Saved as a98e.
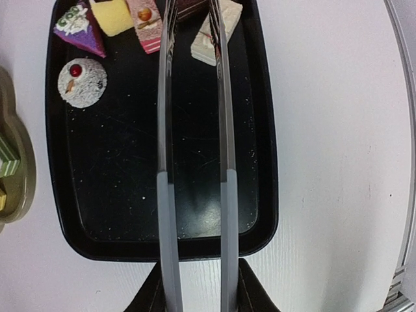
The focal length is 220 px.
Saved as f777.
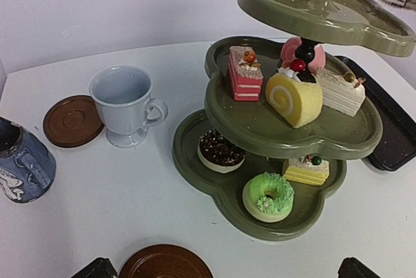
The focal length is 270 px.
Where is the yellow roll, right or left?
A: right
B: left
A
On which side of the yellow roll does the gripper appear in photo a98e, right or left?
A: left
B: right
B
